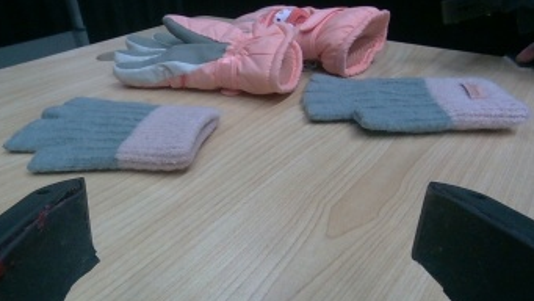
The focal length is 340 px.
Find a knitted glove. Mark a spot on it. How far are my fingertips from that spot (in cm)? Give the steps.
Where the fingertips would meet: pixel (249, 204), depth ≈ 11.4 cm
Knitted glove: pixel (93, 134), depth ≈ 25.7 cm
Forward = object depth - fingertip depth = 25.7 - 11.4 = 14.3 cm
Right of the fingertips ≈ -10.6 cm
Down from the fingertips ≈ -4.4 cm
Straight-line distance = sqrt(forward^2 + right^2 + down^2) = sqrt(14.3^2 + (-10.6)^2 + (-4.4)^2) = 18.3 cm
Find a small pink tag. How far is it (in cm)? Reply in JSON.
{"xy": [475, 91], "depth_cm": 26.9}
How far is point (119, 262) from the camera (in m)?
0.169
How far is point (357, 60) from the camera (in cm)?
35.7
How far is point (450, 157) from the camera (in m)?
0.226
